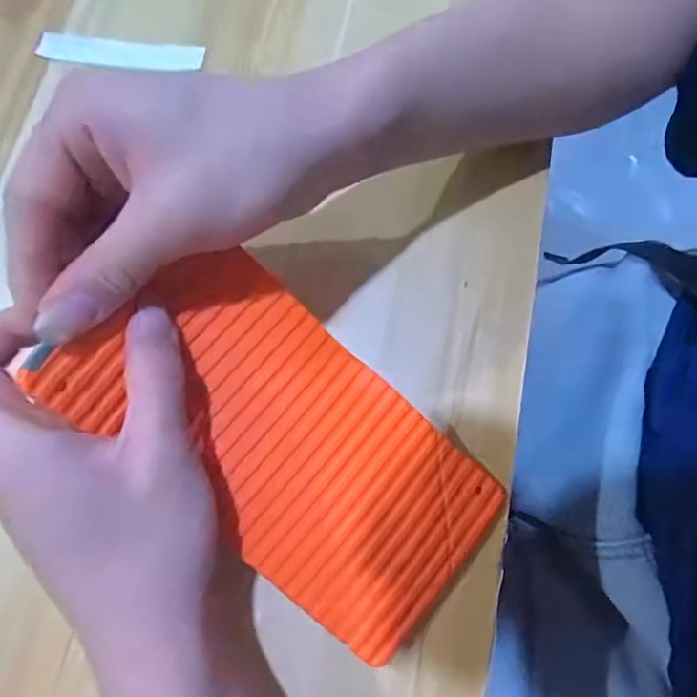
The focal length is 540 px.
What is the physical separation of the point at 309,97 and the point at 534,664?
1.073ft

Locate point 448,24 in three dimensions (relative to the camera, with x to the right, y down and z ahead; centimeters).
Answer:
(4.1, -13.2, 22.0)

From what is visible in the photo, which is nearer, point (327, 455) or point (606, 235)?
point (327, 455)

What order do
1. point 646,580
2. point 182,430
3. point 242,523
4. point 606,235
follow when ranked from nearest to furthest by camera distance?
point 182,430 < point 242,523 < point 646,580 < point 606,235

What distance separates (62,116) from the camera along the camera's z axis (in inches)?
7.08

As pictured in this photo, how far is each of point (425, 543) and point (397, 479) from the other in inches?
1.22

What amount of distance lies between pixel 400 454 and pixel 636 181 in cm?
51.9

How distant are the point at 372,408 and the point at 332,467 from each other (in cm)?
3.2

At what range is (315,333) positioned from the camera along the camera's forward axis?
0.799 feet

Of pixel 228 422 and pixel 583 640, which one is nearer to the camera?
pixel 228 422

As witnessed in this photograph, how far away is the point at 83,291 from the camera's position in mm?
188

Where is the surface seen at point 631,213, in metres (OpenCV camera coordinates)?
(0.319, -0.152, 0.606)

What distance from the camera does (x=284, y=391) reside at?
23.7 cm

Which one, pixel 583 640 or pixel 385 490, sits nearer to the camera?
pixel 385 490

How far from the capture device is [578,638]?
0.318 metres

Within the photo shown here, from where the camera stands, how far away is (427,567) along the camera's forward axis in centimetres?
24.1

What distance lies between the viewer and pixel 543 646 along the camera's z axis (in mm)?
318

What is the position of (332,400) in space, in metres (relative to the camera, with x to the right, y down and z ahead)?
(-0.007, 0.023, 0.242)

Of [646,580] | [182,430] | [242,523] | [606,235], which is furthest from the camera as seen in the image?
[606,235]

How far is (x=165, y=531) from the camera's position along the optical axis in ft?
0.617

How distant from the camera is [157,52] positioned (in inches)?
12.94

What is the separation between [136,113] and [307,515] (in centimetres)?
16.9

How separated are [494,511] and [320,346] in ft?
0.368
